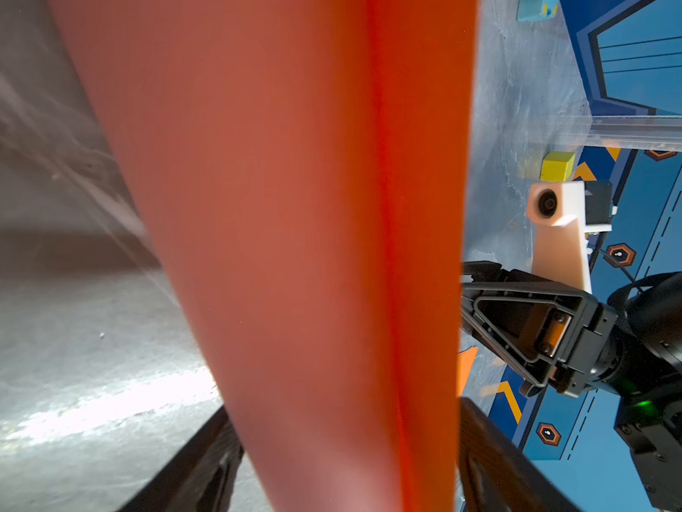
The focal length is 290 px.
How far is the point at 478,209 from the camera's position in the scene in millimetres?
289

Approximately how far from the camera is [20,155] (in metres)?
0.08

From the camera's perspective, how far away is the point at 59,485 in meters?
0.11

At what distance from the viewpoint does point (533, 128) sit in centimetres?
32.6

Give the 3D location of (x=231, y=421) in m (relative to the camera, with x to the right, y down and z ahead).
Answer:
(-0.032, 0.045, 0.085)

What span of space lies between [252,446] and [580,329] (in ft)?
0.69

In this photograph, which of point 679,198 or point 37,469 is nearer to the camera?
point 37,469

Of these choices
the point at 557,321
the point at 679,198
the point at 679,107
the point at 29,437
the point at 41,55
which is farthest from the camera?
the point at 679,198

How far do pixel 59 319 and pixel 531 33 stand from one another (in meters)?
0.38

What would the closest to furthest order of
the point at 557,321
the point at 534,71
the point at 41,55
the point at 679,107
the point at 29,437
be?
the point at 41,55 < the point at 29,437 < the point at 557,321 < the point at 534,71 < the point at 679,107

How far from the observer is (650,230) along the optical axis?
0.52m

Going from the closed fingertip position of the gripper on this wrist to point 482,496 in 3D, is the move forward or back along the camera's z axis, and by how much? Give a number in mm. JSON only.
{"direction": "back", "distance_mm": 17}

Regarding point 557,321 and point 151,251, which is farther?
point 557,321

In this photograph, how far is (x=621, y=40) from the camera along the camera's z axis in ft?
1.11

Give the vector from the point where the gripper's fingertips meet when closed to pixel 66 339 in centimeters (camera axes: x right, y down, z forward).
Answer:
(-9.5, -2.3, 0.3)

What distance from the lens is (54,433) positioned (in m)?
0.10

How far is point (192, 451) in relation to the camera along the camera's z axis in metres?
0.07

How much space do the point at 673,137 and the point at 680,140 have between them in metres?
0.01

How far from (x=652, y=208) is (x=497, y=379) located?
0.43 m

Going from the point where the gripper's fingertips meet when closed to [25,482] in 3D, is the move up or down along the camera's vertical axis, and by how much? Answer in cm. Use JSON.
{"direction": "down", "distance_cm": 2.5}

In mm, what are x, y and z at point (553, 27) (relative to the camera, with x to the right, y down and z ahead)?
(218, -219, 283)

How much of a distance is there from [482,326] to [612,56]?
1.451 ft

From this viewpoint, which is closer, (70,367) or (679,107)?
(70,367)

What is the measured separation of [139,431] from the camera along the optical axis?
125 millimetres

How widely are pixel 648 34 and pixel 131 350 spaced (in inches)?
22.13

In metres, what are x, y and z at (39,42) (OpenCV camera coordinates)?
(-0.078, -0.052, 0.077)

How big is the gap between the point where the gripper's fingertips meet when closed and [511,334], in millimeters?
161
